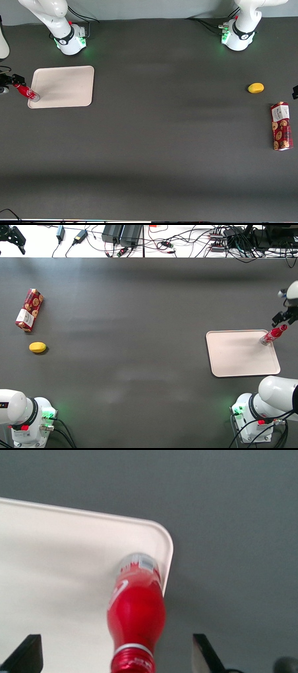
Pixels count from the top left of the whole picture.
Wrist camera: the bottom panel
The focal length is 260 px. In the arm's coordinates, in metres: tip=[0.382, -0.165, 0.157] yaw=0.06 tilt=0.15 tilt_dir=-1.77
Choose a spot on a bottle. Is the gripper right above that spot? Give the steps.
Bottle: pixel (135, 620)
Spot straight below the gripper: (122, 591)
Error right in the picture ≈ 0.011 m
Error up in the picture ≈ -0.010 m
Picture right, in the arm's axes = (cos(yaw), sin(yaw)) = (cos(0.06), sin(0.06)) = (0.998, 0.060)
Picture up, in the arm's axes = (-sin(yaw), cos(yaw)) = (-0.060, 0.998)
Move = error right * picture right + error up * picture up = 0.011 * (0.998, 0.060) + (-0.010) * (-0.060, 0.998) = (0.012, -0.009) m
Goal = tip + move = (0.382, -0.165) + (0.012, -0.009) = (0.394, -0.174) m
Distance to move = sqrt(0.012^2 + (-0.009)^2) = 0.015 m
Lined up (within 0.02 m)? 0.015 < 0.02, so yes
